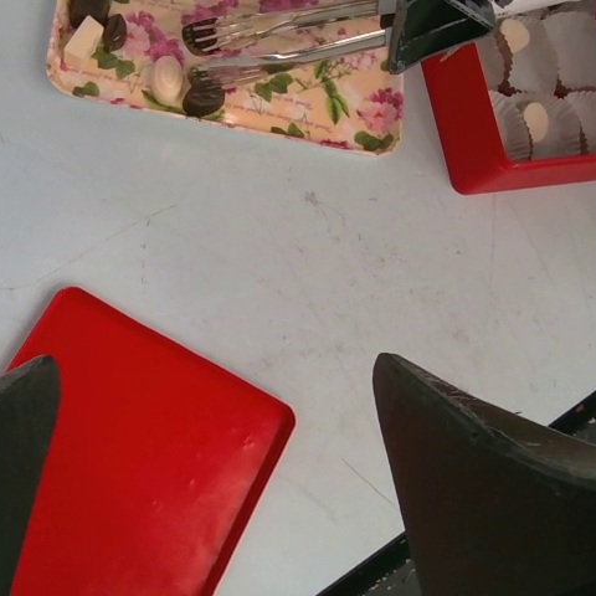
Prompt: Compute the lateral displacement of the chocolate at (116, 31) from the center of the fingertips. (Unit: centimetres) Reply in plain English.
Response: Relative to the jaws, the side-to-side position of the chocolate at (116, 31) is 8.2 cm to the left.

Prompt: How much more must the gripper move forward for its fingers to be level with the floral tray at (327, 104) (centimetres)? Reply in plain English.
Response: Moving straight along its axis, the tool tip reaches the level of the floral tray at (327, 104) after 34.3 cm.

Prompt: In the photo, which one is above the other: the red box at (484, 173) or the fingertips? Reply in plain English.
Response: The red box at (484, 173) appears above the fingertips in the photo.

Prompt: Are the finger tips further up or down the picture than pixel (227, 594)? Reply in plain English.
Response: In the picture, the finger tips appear further up.

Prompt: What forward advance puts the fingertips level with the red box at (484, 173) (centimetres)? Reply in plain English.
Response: The gripper's remaining advance to be level with the red box at (484, 173) is 28.0 cm.

